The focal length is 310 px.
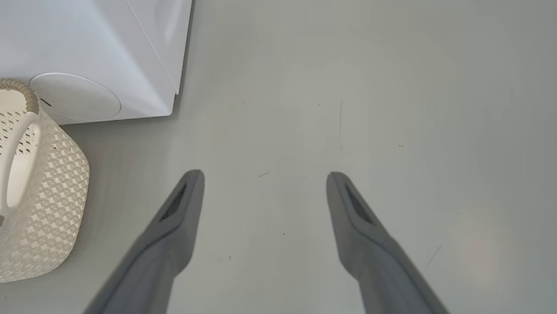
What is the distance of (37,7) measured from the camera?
0.780 feet

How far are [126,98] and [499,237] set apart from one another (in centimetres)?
43.4

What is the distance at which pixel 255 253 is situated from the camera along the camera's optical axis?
1.100 feet

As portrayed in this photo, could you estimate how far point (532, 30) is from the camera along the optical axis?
1.375 feet

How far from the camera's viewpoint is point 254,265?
33.0 centimetres

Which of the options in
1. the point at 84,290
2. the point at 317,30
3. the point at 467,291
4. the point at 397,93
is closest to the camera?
the point at 467,291

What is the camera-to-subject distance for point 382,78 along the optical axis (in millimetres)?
411

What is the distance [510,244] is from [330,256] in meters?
0.171

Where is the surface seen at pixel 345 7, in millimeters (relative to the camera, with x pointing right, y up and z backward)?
(106, 234, -474)

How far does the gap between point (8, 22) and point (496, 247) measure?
0.506 meters

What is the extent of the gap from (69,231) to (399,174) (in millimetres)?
381

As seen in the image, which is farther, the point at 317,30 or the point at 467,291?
the point at 317,30

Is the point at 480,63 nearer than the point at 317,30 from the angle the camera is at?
Yes

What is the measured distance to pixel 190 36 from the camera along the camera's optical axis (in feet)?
1.580

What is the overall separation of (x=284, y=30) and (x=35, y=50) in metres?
0.327

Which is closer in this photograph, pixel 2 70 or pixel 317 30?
pixel 2 70

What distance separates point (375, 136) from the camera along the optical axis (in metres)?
0.377

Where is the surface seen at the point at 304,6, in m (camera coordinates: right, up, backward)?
(0.043, 0.242, -0.484)

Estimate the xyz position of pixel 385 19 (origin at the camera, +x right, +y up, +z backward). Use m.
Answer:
(0.158, 0.203, -0.454)

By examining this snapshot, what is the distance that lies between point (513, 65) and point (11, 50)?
0.584 m

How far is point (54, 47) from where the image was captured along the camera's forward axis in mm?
282

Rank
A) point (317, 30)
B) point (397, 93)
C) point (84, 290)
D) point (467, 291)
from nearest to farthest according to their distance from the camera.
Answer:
point (467, 291), point (84, 290), point (397, 93), point (317, 30)

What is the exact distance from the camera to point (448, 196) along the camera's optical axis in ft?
1.114
